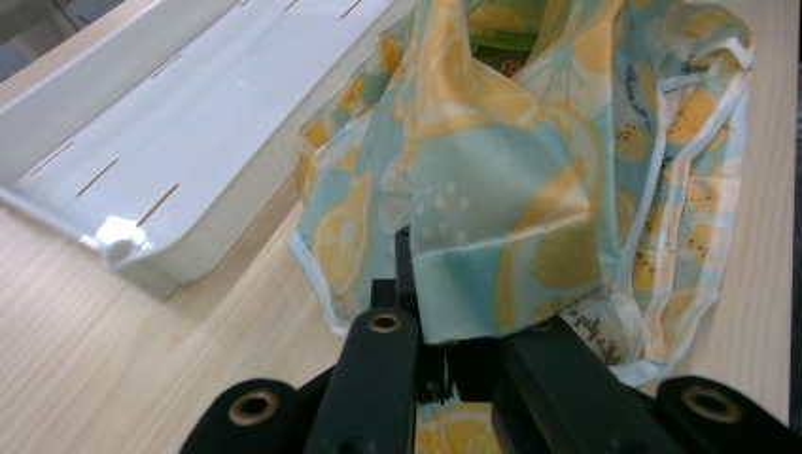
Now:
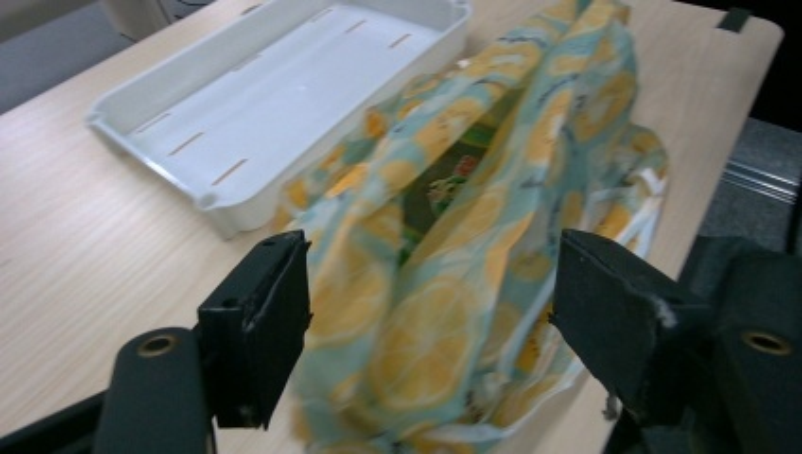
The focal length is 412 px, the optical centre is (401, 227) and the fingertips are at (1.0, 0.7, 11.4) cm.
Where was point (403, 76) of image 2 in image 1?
[363, 45]
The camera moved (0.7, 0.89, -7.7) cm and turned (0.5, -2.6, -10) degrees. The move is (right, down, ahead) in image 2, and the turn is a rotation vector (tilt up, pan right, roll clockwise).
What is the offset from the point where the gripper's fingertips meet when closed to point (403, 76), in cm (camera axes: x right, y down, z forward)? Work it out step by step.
Match in image 1: (363, 45)
Lens distortion: small
Without the rotation = (363, 45) rotated by (-0.5, 2.6, 10) degrees = (413, 47)
Parallax in y = 47 - 76 = -29 px
Pixels from centre = 47 - 227 = -180 px
Depth = (focal length · move down - pixels from centre · move ahead) / parallax = (412 · 0.89 - (-180) · (-7.7)) / (-29) = (366.68 - 1386) / (-29) = -1019.32 / (-29) = 35.1 cm
Right of the camera = (x - centre x) · depth / focal length = (403 - 401) · 35.1 / 412 = 0.2 cm
Down from the camera = (y - centre y) · depth / focal length = (76 - 227) · 35.1 / 412 = -12.9 cm
Offset = (right, down, depth) - fingertips = (0.2, -12.9, 35.1) - (1.0, 0.7, 11.4) = (-0.8, -13.6, 23.7) cm
Between the fingers? no
